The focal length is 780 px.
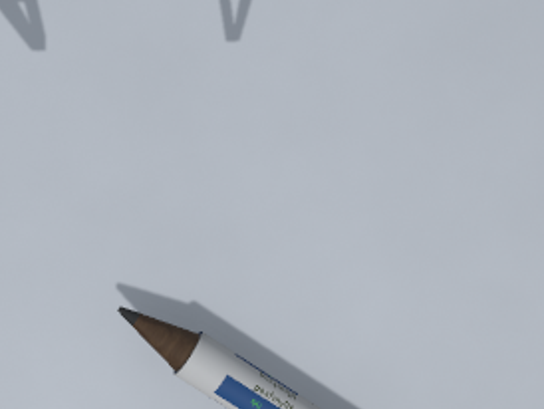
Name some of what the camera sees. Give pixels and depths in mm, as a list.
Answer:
- marker [259,398]: 241 mm

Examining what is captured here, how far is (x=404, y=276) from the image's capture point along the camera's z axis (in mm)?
265

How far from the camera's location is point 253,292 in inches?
10.10

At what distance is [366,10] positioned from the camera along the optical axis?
26.0cm

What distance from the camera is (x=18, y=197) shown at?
0.799 feet

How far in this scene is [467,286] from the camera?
0.269 meters

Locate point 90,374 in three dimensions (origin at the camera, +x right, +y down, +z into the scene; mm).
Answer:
(-59, 55, 248)

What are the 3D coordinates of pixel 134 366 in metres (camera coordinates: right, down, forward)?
(-0.045, 0.053, 0.251)

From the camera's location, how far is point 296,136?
0.845 ft

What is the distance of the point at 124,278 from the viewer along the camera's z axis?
0.249 m

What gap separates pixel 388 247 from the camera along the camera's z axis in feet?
0.865
